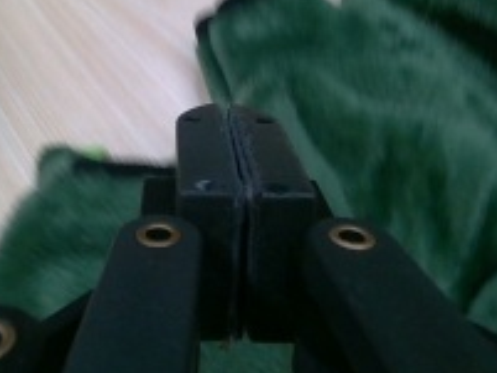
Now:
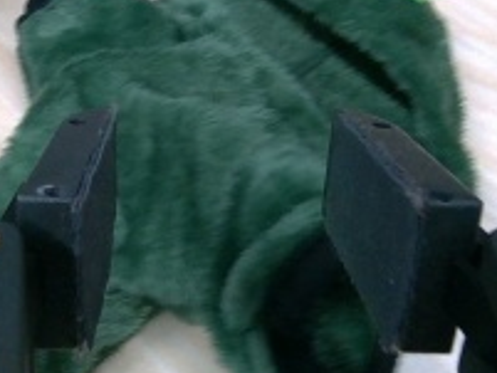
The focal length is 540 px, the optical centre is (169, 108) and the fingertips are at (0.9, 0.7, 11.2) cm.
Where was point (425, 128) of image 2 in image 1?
out of view
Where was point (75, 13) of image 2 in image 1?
[282, 18]
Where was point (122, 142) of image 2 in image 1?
[345, 146]
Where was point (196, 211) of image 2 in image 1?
[444, 221]
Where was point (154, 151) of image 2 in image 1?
[386, 160]
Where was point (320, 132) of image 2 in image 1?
out of view
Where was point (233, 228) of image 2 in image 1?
[488, 242]
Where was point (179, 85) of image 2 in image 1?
[396, 96]
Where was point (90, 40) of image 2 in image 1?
[299, 45]
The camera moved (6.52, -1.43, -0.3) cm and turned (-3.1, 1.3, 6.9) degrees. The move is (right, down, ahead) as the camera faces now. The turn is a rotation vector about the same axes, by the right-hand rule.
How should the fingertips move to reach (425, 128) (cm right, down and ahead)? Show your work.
In image 1: out of view, so can't triangulate
Estimated depth ≈ 16.8 cm
Right of the camera = (x - centre x) · depth / focal length = (425 - 169) · 16.8 / 540 = 8.0 cm
Down from the camera = (y - centre y) · depth / focal length = (128 - 108) · 16.8 / 540 = 0.6 cm
Offset = (right, down, depth) - fingertips = (8.0, 0.6, 16.8) - (0.9, 0.7, 11.2) = (7.1, -0.1, 5.6) cm
Between the fingers? no
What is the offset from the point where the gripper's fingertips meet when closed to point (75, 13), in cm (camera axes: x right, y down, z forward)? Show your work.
In image 1: (282, 18)
Lens distortion: small
Corrected for the turn = (282, 18) rotated by (3.1, -1.3, -6.9) degrees = (257, -24)
Disparity in x = 257 - 75 = 182 px
Pixels from centre = 257 - 169 = 88 px
Depth = (focal length · move right - pixels from centre · move ahead) / disparity = (540 · 6.52 - 88 · (-0.3)) / 182 = (3520.8 - (-26.4)) / 182 = 3547.2 / 182 = 19.5 cm
Right of the camera = (x - centre x) · depth / focal length = (75 - 169) · 19.5 / 540 = -3.4 cm
Down from the camera = (y - centre y) · depth / focal length = (13 - 108) · 19.5 / 540 = -3.4 cm
Offset = (right, down, depth) - fingertips = (-3.4, -3.4, 19.5) - (0.9, 0.7, 11.2) = (-4.3, -4.1, 8.3) cm
Between the fingers? no
